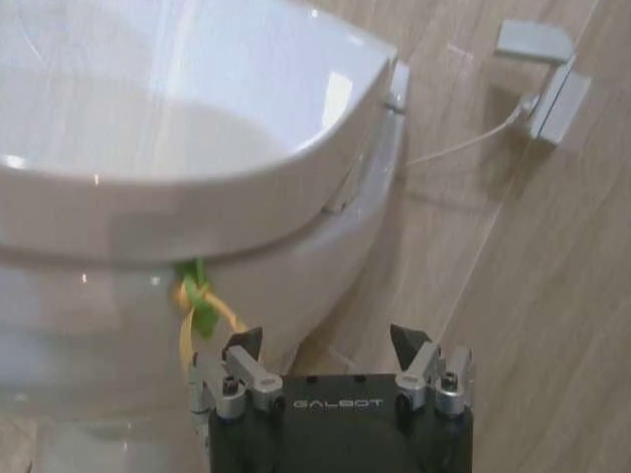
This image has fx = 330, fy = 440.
- Camera-wise, the spot at pixel (609, 111) or the spot at pixel (376, 242), which is closer?
= spot at pixel (609, 111)
- Work out which of the spot at pixel (181, 234) and the spot at pixel (291, 158) is closer to the camera.
= spot at pixel (181, 234)
- Compare the spot at pixel (464, 327) with the spot at pixel (85, 206): which one is closer to the camera?
= spot at pixel (85, 206)
